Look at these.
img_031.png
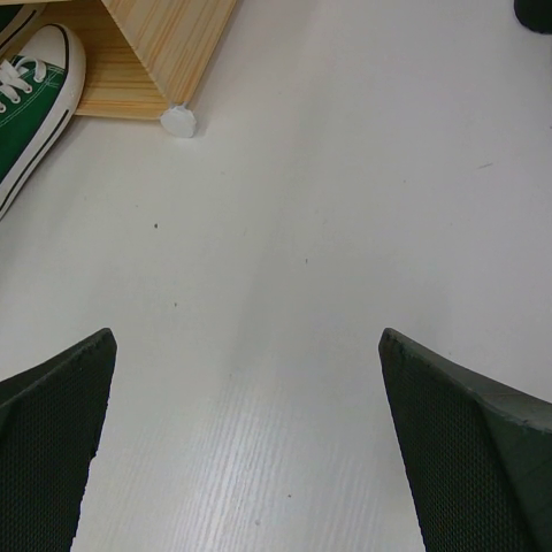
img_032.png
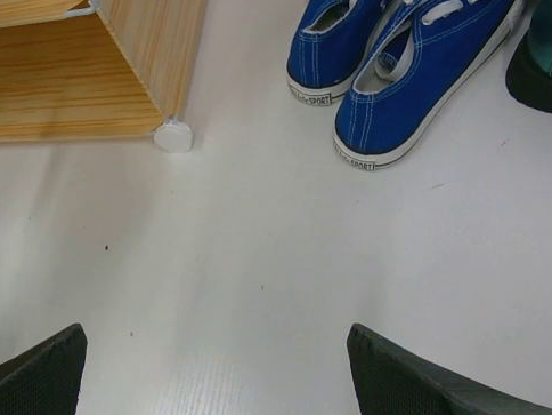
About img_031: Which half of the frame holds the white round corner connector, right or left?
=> left
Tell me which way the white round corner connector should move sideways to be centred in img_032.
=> right
